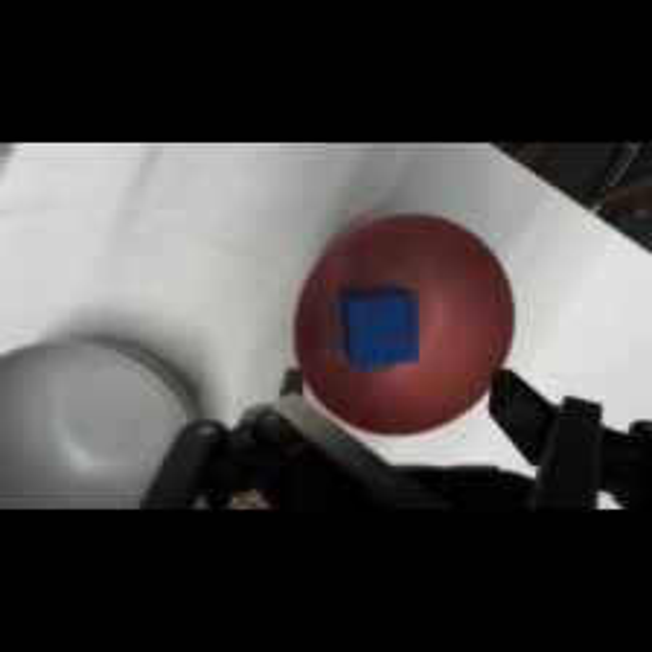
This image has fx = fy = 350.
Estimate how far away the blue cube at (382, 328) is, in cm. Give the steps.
True span ≈ 6.1 cm
Edge pixels: (342, 328), (417, 328)
Span in the image = 417 - 342 = 75 px
Depth = focal length · true span / span in the image = 350 · 6.1 / 75 = 28.5 cm
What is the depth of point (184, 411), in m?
0.26
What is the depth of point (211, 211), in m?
0.29
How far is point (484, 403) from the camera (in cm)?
35.4
